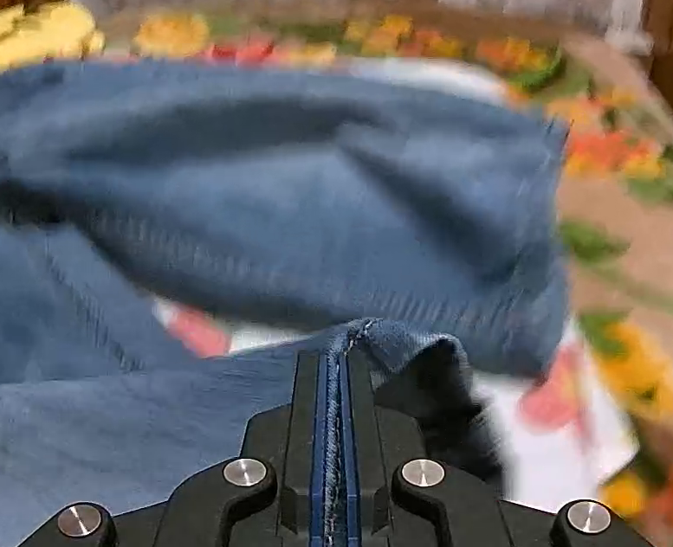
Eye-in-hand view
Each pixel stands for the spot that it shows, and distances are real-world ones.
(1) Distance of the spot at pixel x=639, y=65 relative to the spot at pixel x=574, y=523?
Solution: Roughly 200.4 centimeters.
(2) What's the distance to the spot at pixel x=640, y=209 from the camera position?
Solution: Roughly 59.6 centimeters.
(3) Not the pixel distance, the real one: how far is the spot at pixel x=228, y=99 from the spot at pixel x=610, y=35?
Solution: Roughly 188.8 centimeters.
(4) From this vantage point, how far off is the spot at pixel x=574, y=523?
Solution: Roughly 6.7 centimeters.
